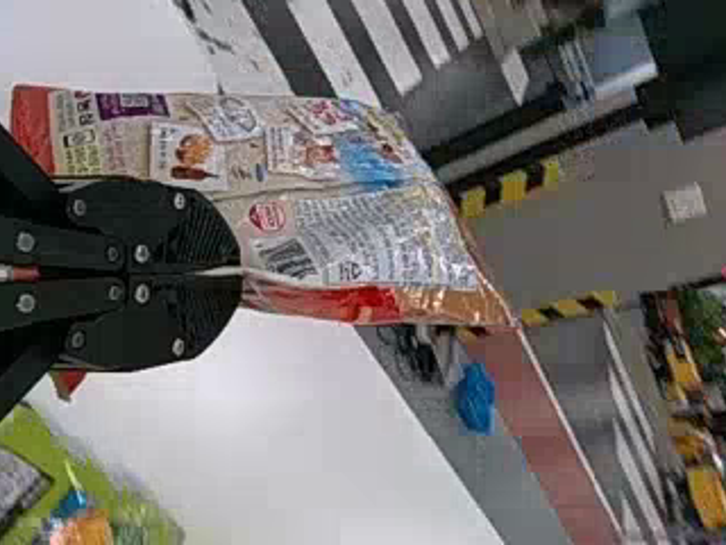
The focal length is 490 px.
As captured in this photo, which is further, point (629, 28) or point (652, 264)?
point (629, 28)

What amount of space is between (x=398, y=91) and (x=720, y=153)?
5.674ft

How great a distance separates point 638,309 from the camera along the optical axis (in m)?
9.059

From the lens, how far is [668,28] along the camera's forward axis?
3.549 feet

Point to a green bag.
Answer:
[103, 505]

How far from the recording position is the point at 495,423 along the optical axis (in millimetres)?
2657

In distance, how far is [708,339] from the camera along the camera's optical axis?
891.6cm

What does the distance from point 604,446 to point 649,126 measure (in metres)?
4.463

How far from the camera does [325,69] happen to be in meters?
2.270

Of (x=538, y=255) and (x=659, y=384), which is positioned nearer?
(x=538, y=255)

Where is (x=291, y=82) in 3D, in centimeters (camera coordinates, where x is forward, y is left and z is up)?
(199.8, 28.5, 76.3)

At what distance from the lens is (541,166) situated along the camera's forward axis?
6.429 feet

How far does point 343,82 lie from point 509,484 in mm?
2234

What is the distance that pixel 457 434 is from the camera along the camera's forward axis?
225.8cm

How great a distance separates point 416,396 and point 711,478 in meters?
7.335

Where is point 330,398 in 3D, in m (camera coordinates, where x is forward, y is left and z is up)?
(0.547, 0.035, -0.139)

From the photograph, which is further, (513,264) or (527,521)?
(527,521)

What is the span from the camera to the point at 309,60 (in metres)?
2.176
